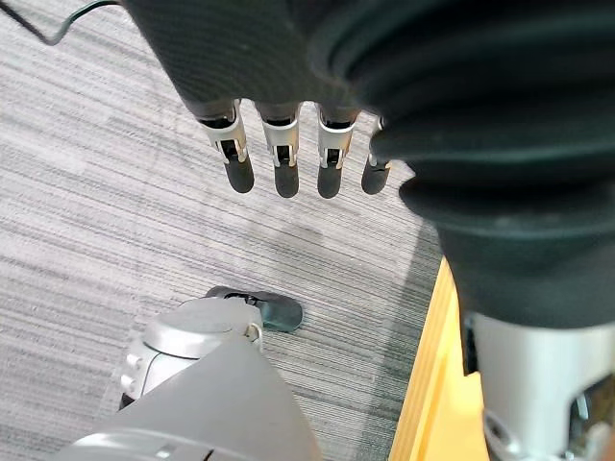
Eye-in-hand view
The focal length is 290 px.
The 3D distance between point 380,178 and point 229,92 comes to 9.2 cm.
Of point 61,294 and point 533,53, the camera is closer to point 533,53.
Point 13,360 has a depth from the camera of 46.9 cm.
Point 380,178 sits 15.9 cm from the camera.
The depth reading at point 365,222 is 63.5 cm.
